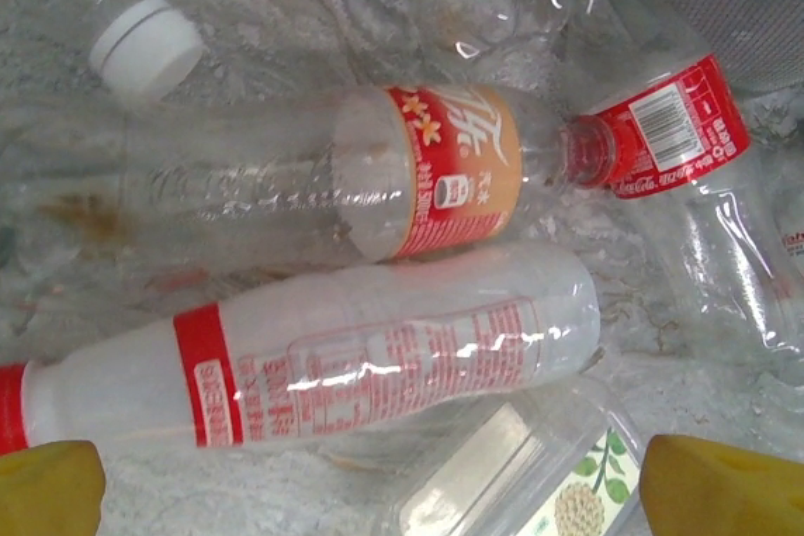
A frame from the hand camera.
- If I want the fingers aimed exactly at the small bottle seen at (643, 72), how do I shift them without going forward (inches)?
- 4.8 inches to the right, then 1.7 inches up
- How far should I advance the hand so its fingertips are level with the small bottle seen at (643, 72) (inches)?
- 7.4 inches
